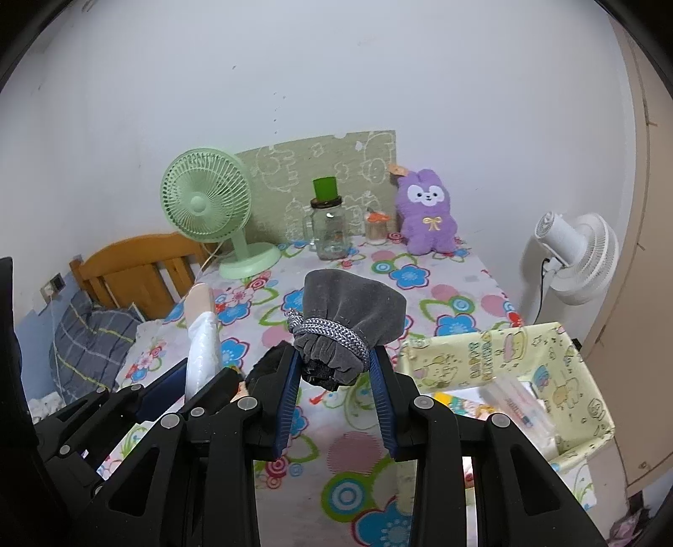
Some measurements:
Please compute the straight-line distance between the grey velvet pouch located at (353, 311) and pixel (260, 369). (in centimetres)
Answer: 22.4 cm
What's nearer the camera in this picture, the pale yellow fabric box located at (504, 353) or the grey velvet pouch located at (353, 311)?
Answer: The grey velvet pouch
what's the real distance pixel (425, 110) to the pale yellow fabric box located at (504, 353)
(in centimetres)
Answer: 59.7 cm
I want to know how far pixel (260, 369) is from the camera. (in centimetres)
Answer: 29.9 cm
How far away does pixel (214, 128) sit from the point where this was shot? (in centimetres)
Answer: 56.2 cm
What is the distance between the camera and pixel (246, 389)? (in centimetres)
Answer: 30.1 cm
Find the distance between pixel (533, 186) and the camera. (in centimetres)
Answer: 57.5 cm
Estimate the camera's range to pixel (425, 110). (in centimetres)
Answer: 51.4 cm
